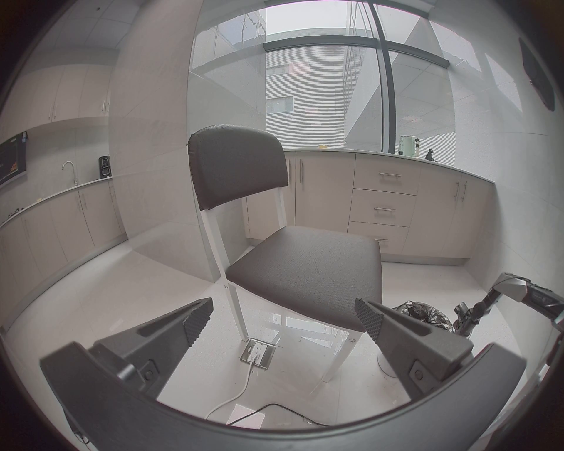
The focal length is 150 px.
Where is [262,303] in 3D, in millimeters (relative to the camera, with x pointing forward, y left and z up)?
(780, 99, -428)

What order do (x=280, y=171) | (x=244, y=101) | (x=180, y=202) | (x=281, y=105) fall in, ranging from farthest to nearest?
(x=281, y=105) → (x=244, y=101) → (x=180, y=202) → (x=280, y=171)

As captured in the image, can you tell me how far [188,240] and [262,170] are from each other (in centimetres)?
65.8

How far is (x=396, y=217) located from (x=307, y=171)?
2.220 ft

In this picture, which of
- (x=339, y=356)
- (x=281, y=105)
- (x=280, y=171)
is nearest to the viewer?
(x=339, y=356)

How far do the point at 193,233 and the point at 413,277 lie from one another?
1.490 meters

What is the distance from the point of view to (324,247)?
17.67 inches

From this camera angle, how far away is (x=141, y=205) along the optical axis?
83.9 centimetres

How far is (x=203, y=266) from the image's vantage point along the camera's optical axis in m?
0.848

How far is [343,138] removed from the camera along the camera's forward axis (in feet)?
4.107

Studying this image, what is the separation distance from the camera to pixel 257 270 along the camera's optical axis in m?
0.359

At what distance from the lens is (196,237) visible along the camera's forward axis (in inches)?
30.27

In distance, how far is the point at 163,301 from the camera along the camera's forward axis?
2.293 feet

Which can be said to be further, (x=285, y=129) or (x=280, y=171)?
(x=285, y=129)

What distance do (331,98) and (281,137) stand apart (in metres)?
0.638

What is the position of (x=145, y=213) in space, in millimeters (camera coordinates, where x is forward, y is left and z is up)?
(854, 953, 90)

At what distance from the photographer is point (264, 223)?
116.4cm

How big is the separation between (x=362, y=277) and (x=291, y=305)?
0.176m

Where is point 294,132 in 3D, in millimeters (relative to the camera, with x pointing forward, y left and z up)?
(1380, -139, 942)

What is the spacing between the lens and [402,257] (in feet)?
3.266

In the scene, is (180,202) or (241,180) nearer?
(241,180)

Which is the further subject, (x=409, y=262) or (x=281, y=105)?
(x=281, y=105)

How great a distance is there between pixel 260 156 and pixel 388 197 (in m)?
0.861
